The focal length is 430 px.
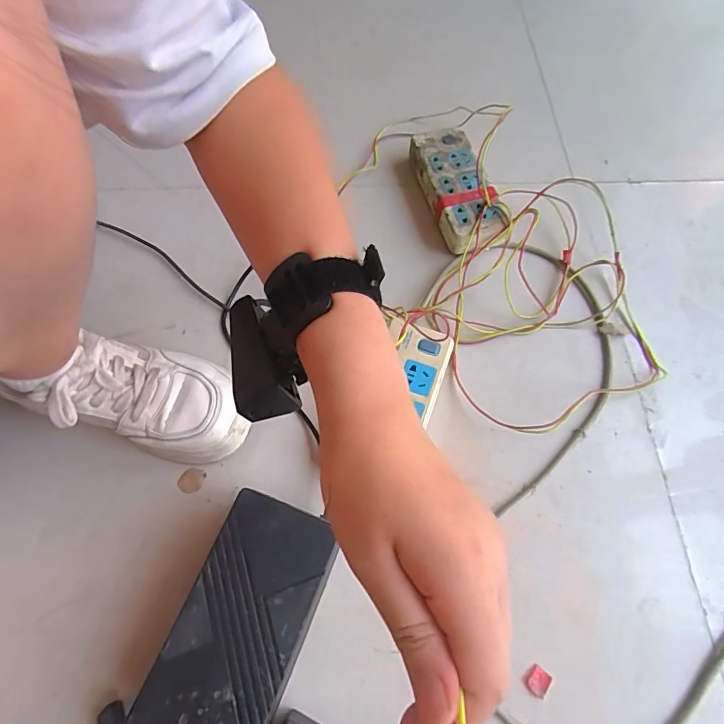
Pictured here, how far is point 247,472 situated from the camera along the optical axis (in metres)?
0.44

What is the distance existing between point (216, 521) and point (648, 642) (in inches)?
15.98

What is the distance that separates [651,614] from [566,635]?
8.1 centimetres

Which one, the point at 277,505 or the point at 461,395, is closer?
the point at 277,505

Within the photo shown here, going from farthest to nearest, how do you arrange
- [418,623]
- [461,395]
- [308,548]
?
[461,395]
[308,548]
[418,623]

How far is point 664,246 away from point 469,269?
0.25 meters

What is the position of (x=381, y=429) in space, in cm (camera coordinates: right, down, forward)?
(0.8, 2.9, 18.2)

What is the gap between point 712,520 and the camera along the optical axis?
0.42 meters

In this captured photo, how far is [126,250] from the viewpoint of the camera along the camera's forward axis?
0.54 meters

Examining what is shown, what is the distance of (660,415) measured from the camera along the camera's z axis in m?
0.46

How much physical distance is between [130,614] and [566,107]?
1358 millimetres

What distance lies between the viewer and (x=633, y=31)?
88.0cm

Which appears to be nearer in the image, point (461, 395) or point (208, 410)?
point (208, 410)

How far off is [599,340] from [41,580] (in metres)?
0.62

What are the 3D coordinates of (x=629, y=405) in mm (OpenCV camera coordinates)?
(290, 48, 463)

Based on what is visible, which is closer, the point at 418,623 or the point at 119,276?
the point at 418,623

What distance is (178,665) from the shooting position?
1.062ft

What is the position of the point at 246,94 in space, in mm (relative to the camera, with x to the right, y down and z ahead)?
(-59, -138, 220)

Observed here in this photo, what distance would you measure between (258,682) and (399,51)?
1143 mm

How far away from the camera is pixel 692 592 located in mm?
392

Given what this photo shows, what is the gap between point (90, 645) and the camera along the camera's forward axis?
1.228 feet

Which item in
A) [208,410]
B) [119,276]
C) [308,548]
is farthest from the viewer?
[119,276]

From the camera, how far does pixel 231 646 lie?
33.0 cm
